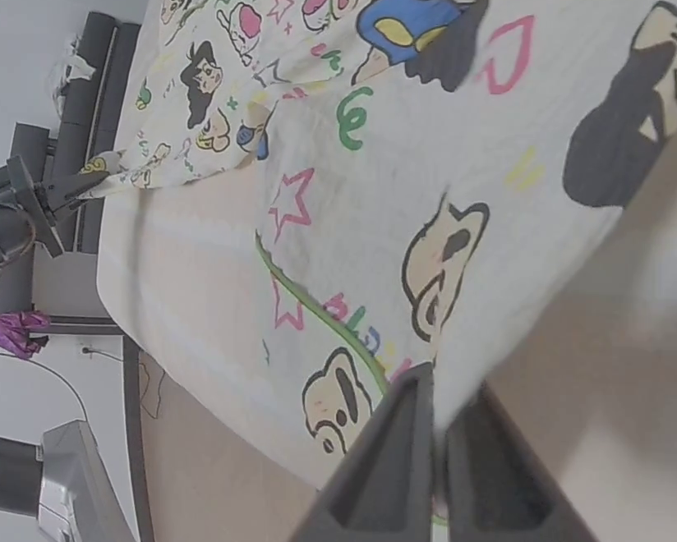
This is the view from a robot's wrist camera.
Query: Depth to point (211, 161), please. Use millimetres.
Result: 269 millimetres
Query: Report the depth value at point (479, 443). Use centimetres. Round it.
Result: 7 centimetres
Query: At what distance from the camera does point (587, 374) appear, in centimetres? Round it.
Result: 9 centimetres
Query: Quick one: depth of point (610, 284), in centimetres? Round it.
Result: 8 centimetres
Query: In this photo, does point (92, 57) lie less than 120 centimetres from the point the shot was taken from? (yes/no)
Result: no
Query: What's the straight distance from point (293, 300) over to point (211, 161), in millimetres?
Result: 134 millimetres
